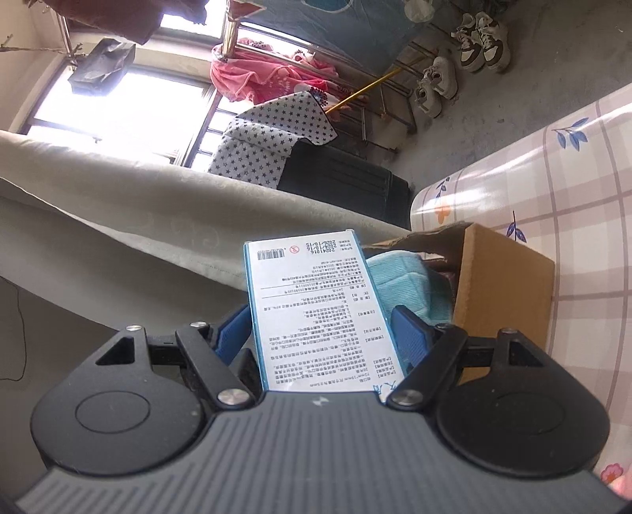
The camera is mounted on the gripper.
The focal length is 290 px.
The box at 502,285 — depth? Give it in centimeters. 18.3 cm.
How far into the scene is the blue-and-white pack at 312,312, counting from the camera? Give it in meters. 0.122 m.
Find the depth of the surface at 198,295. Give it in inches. 31.9 in.
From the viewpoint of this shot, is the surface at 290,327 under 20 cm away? Yes.
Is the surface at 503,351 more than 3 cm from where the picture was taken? Yes.
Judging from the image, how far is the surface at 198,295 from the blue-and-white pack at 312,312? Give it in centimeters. 78.5 cm.
